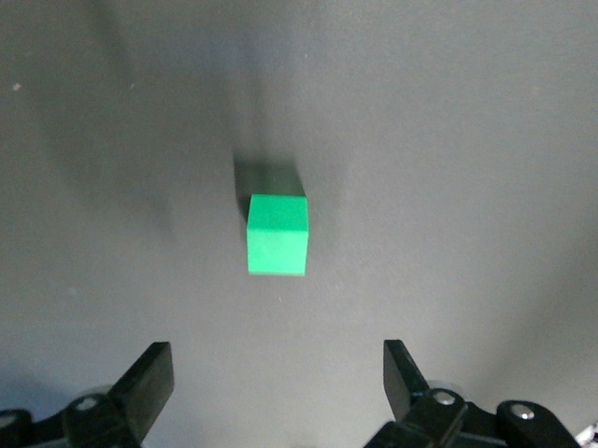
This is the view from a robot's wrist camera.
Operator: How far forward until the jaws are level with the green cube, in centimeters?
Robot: ~4.9 cm.
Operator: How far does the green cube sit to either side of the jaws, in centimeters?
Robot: Left 0.4 cm.
